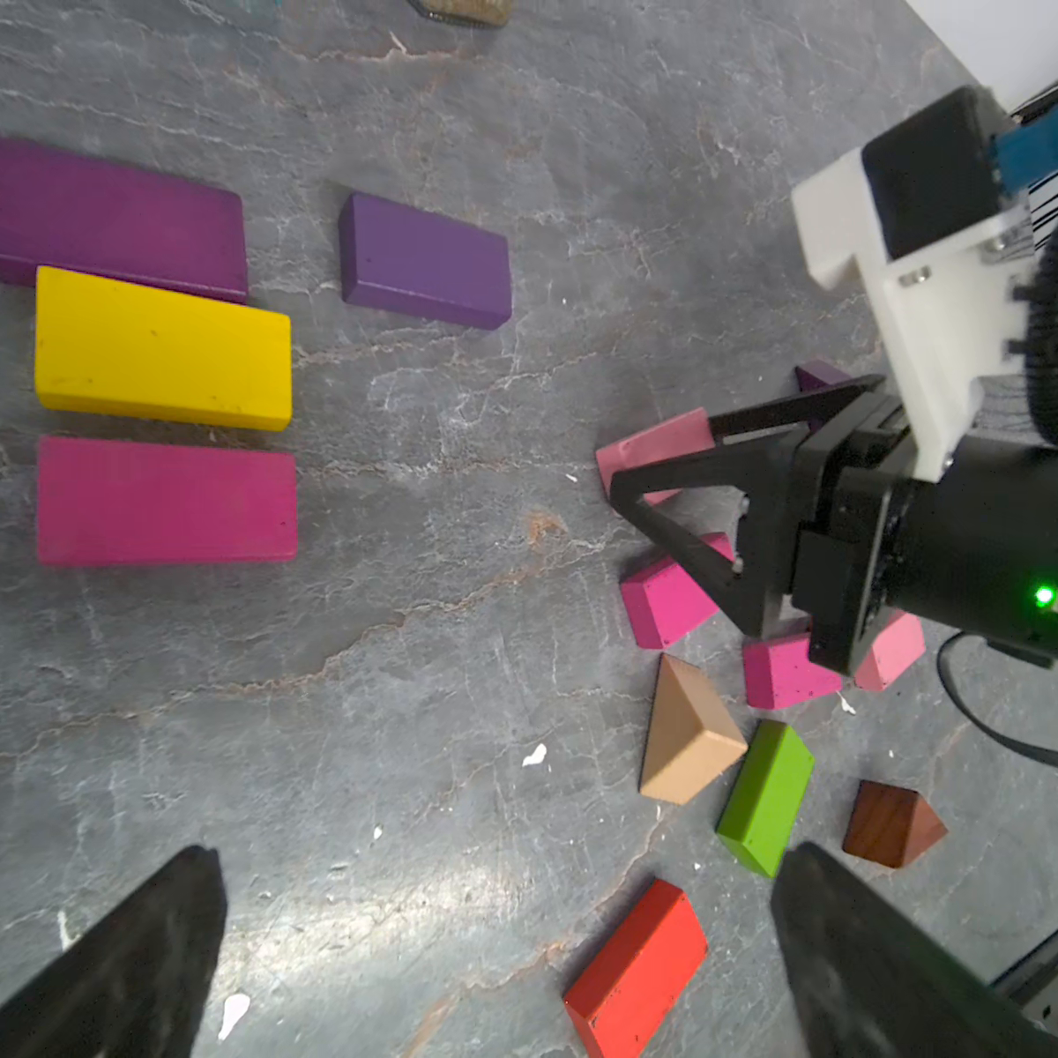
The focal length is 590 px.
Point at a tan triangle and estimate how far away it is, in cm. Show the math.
Pixel: (689, 734)
Endpoints: (649, 726), (745, 741)
Size in the image = √((745 − 649)² + (741 − 726)²) = 97 px
Real size ≈ 3.8 cm
Distance = focal length × real size / size in the image = 590 × 3.8 / 97 = 23.1 cm
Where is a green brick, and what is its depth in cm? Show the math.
Pixel: (764, 793)
Endpoints: (741, 863), (794, 729)
Size in the image = √((794 − 741)² + (863 − 729)²) = 144 px
Real size ≈ 6.3 cm
Distance = focal length × real size / size in the image = 590 × 6.3 / 144 = 25.8 cm
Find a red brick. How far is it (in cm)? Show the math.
Pixel: (639, 961)
Endpoints: (598, 948), (676, 1001)
Size in the image = √((676 − 598)² + (1001 − 948)²) = 94 px
Real size ≈ 3.6 cm
Distance = focal length × real size / size in the image = 590 × 3.6 / 94 = 22.6 cm
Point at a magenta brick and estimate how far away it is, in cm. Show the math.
Pixel: (165, 499)
Endpoints: (167, 444), (167, 563)
Size in the image = 563 − 444 = 119 px
Real size ≈ 2.9 cm
Distance = focal length × real size / size in the image = 590 × 2.9 / 119 = 14.4 cm
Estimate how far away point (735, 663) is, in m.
0.292
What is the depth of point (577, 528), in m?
0.246
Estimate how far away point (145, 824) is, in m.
0.157
